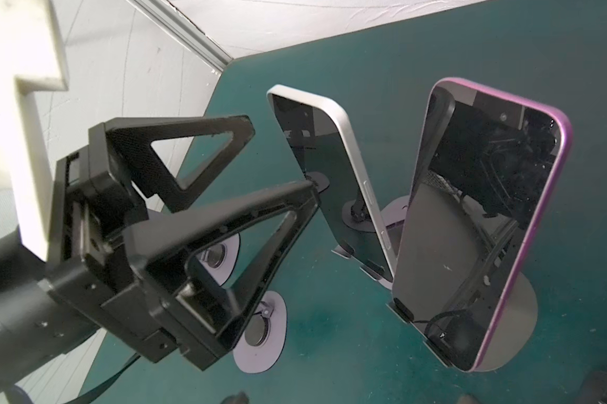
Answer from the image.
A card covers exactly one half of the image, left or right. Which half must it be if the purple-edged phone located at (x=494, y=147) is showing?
left
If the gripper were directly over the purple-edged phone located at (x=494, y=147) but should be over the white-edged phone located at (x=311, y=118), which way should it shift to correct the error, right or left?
left
